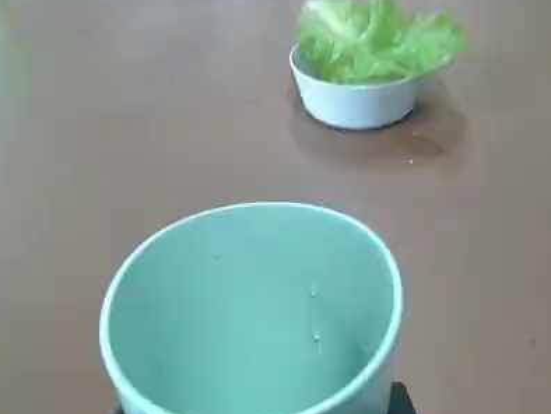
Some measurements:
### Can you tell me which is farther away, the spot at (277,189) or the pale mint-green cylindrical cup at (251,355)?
The spot at (277,189) lies farther out.

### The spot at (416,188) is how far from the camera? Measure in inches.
Close to 15.2 in.

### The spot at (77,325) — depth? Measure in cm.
Around 31.6 cm.

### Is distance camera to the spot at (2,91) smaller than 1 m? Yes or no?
yes

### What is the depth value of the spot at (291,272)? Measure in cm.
That's 14.5 cm.

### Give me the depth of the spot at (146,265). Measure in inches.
It's about 5.2 in away.

